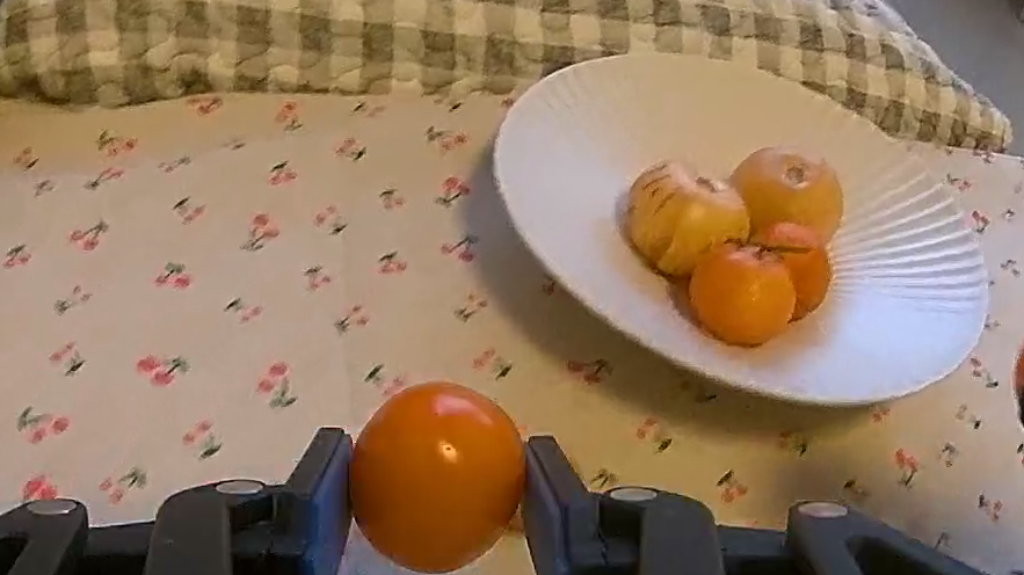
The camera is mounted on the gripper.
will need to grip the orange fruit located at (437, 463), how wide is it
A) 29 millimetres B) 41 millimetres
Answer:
A)
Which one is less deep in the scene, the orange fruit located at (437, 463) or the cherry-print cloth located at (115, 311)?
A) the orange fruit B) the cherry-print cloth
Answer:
A)
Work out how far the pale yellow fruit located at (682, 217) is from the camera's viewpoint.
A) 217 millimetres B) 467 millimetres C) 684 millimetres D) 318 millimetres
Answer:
D)
